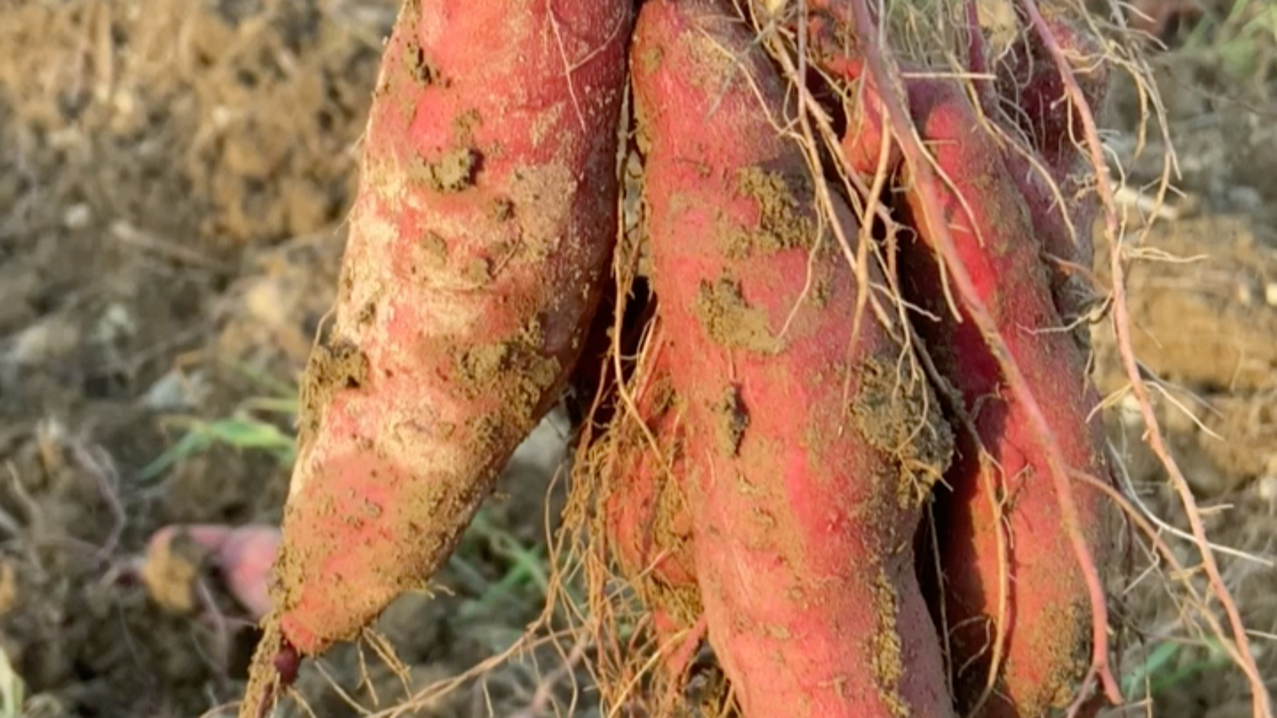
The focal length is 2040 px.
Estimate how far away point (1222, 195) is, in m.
0.908
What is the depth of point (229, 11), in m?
1.015
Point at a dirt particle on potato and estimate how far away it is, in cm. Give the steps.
Pixel: (903, 428)
Edges: (869, 359), (930, 491)
Apparent size = √((930 − 869)² + (491 − 359)²) = 145 px
True size ≈ 3.5 cm
Depth = focal length × true size / apparent size = 2040 × 3.5 / 145 = 49.2 cm
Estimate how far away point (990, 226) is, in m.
0.513
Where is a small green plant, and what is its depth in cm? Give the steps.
Pixel: (236, 429)
Edges: (137, 474), (297, 405)
Apparent size = √((297 − 137)² + (474 − 405)²) = 174 px
True size ≈ 6.6 cm
Depth = focal length × true size / apparent size = 2040 × 6.6 / 174 = 77.4 cm
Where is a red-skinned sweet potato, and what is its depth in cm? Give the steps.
Pixel: (655, 511)
Edges: (658, 330), (673, 678)
Apparent size = √((673 − 658)² + (678 − 330)²) = 348 px
True size ≈ 9.4 cm
Depth = focal length × true size / apparent size = 2040 × 9.4 / 348 = 55.1 cm
